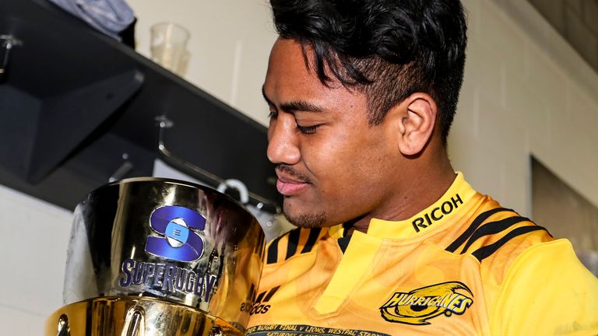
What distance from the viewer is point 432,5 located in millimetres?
1136

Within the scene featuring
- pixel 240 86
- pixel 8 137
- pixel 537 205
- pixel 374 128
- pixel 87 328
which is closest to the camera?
pixel 87 328

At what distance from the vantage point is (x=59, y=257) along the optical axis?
140cm

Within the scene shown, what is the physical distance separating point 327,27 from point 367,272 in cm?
31

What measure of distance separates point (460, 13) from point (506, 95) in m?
1.41

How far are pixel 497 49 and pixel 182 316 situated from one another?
6.10 ft

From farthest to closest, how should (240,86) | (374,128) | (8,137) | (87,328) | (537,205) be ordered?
(537,205) → (240,86) → (8,137) → (374,128) → (87,328)

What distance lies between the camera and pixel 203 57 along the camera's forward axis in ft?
5.55

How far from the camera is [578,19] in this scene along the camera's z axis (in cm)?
319

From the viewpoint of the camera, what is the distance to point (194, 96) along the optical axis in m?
1.40

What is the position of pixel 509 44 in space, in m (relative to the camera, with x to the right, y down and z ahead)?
(0.63, -0.37, 2.63)

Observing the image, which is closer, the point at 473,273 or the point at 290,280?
the point at 473,273

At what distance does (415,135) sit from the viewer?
113 centimetres

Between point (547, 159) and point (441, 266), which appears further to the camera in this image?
point (547, 159)

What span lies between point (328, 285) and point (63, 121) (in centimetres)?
55

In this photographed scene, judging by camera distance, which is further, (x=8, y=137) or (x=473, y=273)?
(x=8, y=137)

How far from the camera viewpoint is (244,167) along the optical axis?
1.62 metres

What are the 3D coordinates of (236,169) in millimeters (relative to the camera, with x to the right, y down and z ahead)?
(-117, 2, 1632)

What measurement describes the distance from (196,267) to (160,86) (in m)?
0.51

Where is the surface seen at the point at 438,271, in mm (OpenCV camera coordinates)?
(164, 122, 1024)

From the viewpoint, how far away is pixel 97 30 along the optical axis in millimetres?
1259

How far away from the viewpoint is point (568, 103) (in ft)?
9.50

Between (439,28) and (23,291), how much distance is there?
0.73m
